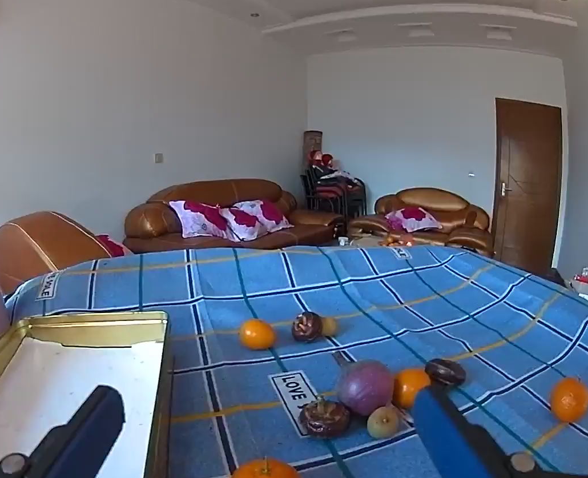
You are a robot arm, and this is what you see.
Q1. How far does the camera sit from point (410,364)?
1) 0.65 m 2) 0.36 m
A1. 2

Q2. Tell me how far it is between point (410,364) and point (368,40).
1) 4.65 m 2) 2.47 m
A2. 1

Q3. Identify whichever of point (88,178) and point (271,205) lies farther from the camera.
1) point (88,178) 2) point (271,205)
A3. 2

